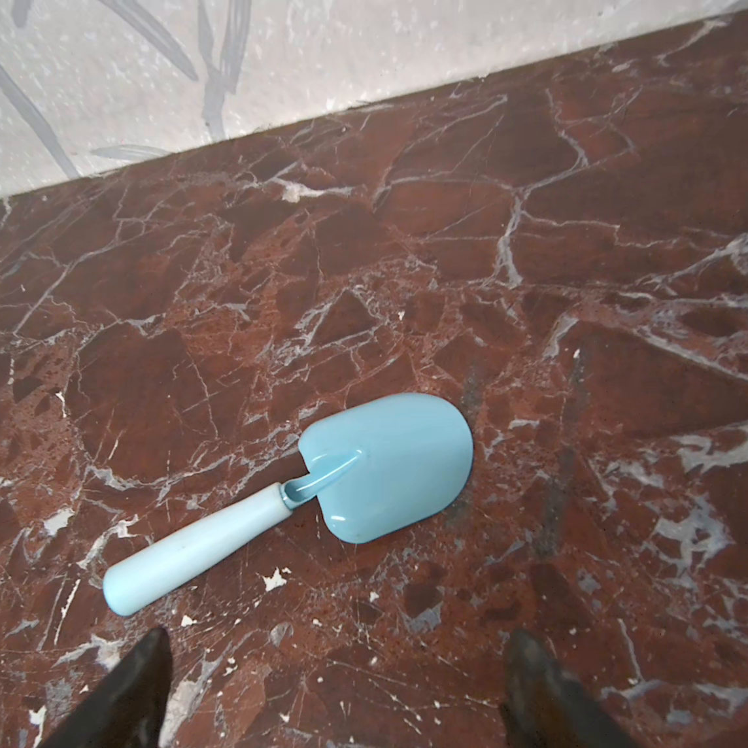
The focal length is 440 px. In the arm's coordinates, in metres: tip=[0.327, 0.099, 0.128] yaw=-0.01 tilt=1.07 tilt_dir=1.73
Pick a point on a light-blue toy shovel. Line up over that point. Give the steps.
Light-blue toy shovel: pixel (373, 469)
Spot straight below the gripper: (408, 675)
Gap right in the image ≈ -0.006 m
Gap up in the image ≈ 0.082 m
Image right, in the arm's axes = (cos(yaw), sin(yaw)) = (cos(-0.01), sin(-0.01)) = (1.000, -0.010)
Image up, in the arm's axes = (-sin(yaw), cos(yaw)) = (0.010, 1.000)
Move = gap right * image right + gap up * image up = -0.006 * (1.000, -0.010) + 0.082 * (0.010, 1.000) = (-0.005, 0.082) m
Goal = tip + move = (0.327, 0.099) + (-0.005, 0.082) = (0.322, 0.181) m
Distance to move = sqrt((-0.005)^2 + 0.082^2) = 0.082 m
Already lined up (within 0.02 m)? 0.082 >= 0.02, so no
